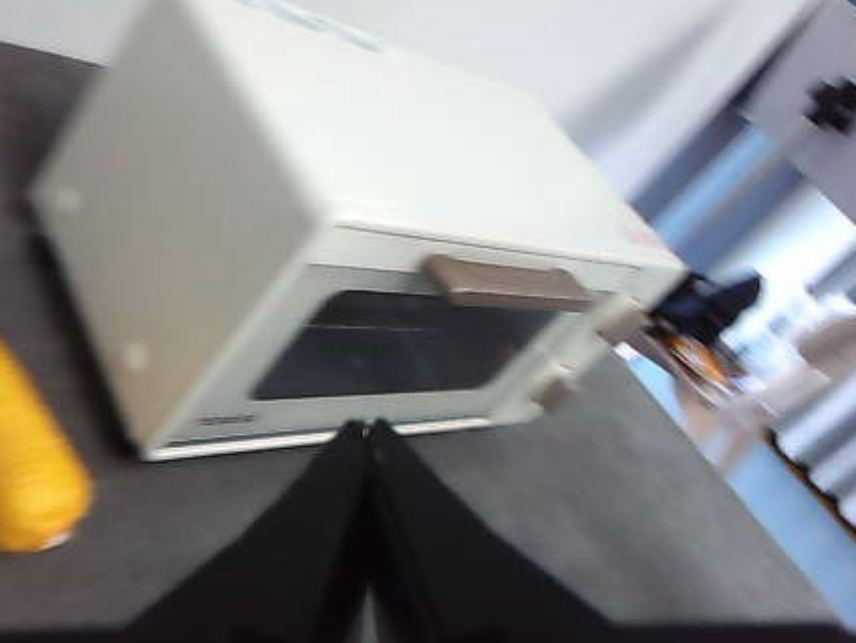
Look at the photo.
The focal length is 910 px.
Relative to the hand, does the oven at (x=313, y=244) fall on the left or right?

left

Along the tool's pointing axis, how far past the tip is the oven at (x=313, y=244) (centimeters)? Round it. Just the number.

28

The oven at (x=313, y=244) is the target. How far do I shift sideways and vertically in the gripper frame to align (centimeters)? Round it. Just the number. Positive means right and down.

[-2, 6]

